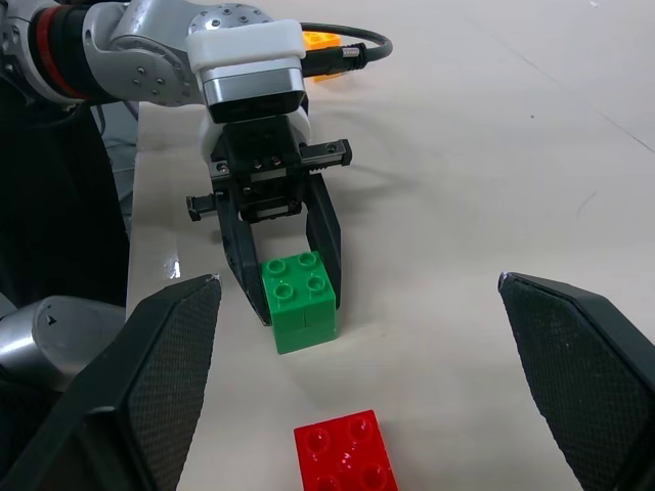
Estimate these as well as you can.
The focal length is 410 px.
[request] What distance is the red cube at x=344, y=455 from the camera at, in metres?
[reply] 0.135 m
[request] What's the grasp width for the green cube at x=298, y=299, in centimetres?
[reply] 2.9 cm
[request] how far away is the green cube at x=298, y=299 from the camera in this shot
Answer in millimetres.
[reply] 179 mm
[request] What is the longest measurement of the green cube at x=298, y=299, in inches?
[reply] 1.8 in
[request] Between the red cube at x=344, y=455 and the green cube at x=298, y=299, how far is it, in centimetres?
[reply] 6.7 cm
